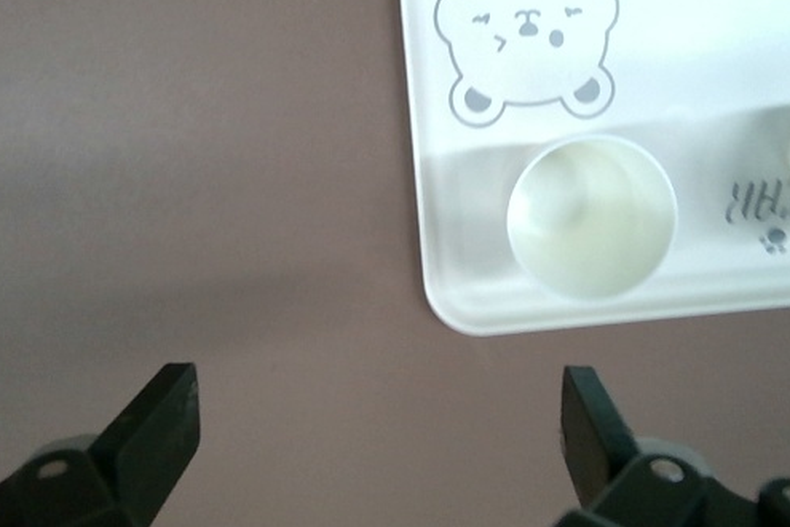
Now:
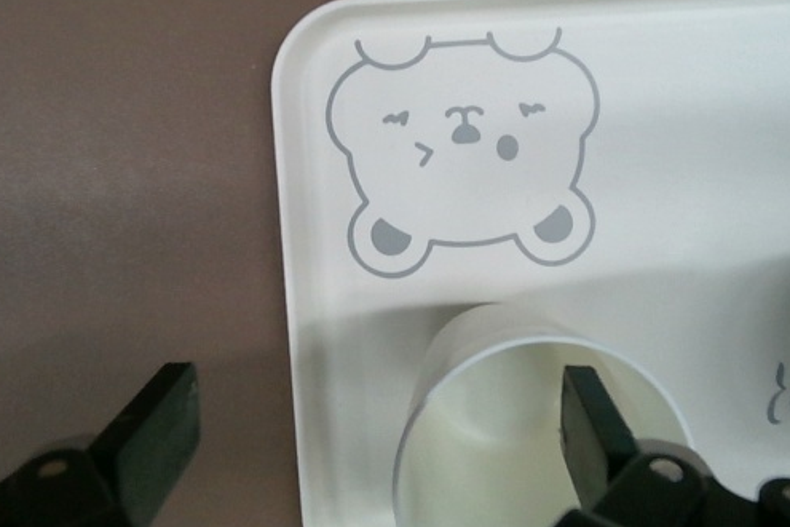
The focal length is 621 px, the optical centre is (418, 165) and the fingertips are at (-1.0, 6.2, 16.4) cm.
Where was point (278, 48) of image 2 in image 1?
out of view
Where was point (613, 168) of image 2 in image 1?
[628, 51]
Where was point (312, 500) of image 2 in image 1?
[428, 273]
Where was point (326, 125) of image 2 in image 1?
[434, 24]
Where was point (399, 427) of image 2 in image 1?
[484, 225]
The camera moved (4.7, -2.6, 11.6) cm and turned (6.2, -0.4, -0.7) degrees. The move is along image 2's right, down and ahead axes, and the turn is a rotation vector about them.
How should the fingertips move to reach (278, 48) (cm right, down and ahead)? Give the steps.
Same point in image 1: out of view, so can't triangulate
Depth ≈ 23.7 cm
Right of the camera = (x - centre x) × depth / focal length = (278 - 418) × 23.7 / 621 = -5.3 cm
Down from the camera = (y - centre y) × depth / focal length = (48 - 165) × 23.7 / 621 = -4.5 cm
Offset = (right, down, depth) - fingertips = (-5.3, -4.5, 23.7) - (-1.0, 6.2, 16.4) = (-4.3, -10.7, 7.3) cm
If I closed now, would that point be between the fingertips? no
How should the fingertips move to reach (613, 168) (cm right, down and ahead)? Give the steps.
Same point in image 1: (628, 51)
Lens distortion: small
Corrected for the turn = (628, 51) rotated by (-6.2, 0.4, 0.7) degrees = (631, 122)
Shift in y = 122 - 168 = -46 px
Pixels from centre = 122 - 165 = -43 px
Depth = (focal length × move down - pixels from centre × move ahead) / shift = (621 × (-2.6) - (-43) × 11.6) / (-46) = (-1614.6 - (-498.8)) / (-46) = -1115.8 / (-46) = 24.3 cm
Right of the camera = (x - centre x) × depth / focal length = (613 - 418) × 24.3 / 621 = 7.6 cm
Down from the camera = (y - centre y) × depth / focal length = (168 - 165) × 24.3 / 621 = 0.1 cm
Offset = (right, down, depth) - fingertips = (7.6, 0.1, 24.3) - (-1.0, 6.2, 16.4) = (8.6, -6.1, 7.9) cm
If I closed now, would that point be between the fingertips? no
